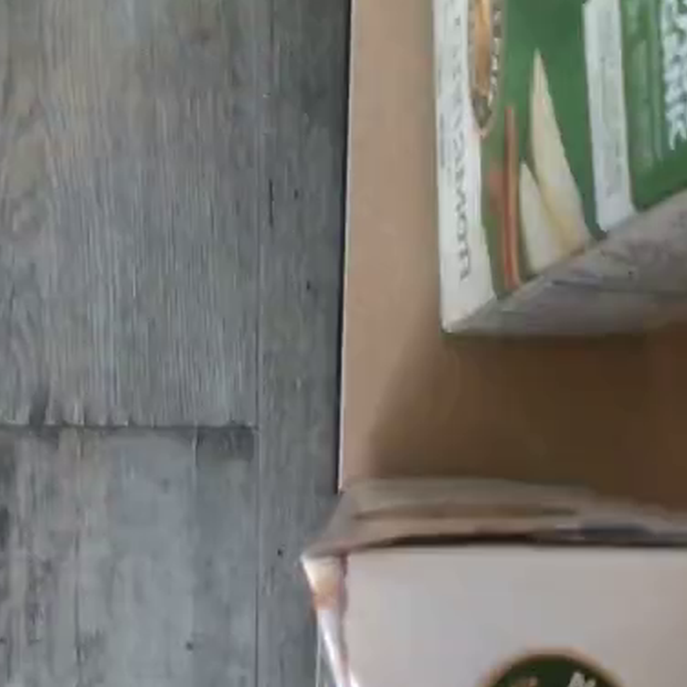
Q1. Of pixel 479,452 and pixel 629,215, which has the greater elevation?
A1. pixel 629,215

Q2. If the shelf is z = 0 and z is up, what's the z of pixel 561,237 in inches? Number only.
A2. 5.2

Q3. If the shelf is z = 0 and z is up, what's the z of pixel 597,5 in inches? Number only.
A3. 6.3

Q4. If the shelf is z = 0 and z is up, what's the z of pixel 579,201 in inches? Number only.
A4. 5.7

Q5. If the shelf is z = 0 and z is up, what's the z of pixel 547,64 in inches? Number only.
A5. 5.2

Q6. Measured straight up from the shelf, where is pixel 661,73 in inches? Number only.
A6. 7.3

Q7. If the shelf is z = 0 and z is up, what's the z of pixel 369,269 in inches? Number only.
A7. 0.0

